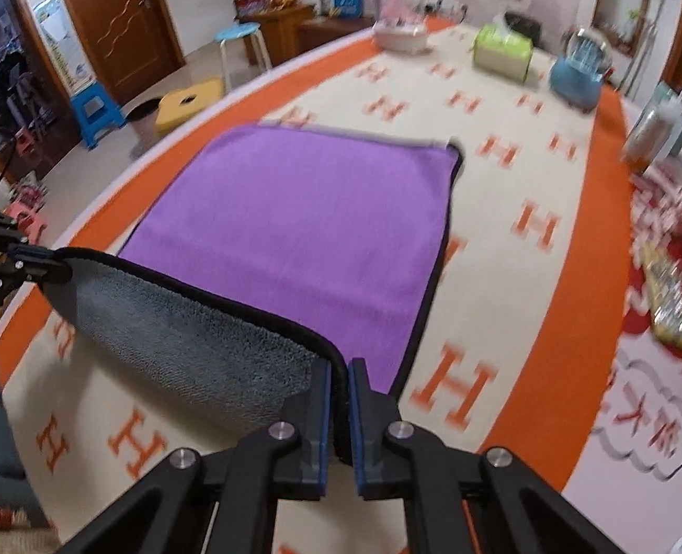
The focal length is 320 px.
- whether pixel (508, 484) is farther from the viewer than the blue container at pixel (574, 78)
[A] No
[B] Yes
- A
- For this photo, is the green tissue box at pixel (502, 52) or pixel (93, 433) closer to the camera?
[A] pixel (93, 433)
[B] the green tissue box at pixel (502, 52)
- A
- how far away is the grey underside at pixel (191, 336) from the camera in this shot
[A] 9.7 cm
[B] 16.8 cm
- B
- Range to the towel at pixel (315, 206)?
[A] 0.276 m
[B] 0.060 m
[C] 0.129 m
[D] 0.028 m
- A
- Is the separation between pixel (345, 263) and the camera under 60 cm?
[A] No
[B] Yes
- B
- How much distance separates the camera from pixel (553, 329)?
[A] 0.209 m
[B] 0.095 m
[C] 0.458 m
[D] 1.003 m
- A
